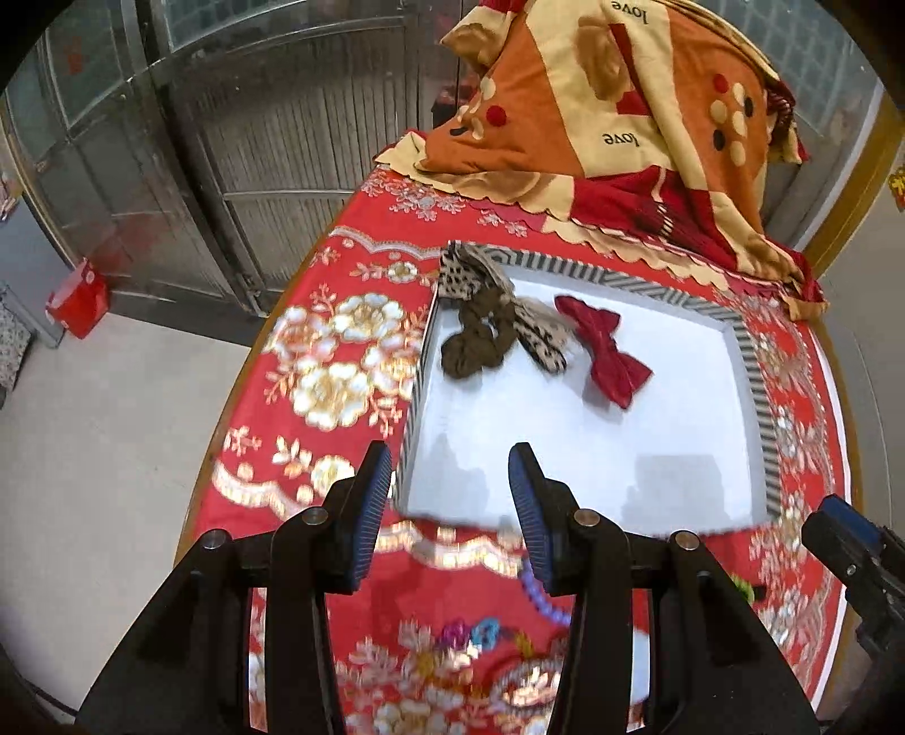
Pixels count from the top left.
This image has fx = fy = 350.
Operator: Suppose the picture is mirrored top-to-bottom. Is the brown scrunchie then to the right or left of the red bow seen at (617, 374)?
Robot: left
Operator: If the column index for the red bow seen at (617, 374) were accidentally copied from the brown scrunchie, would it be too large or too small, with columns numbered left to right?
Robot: too small
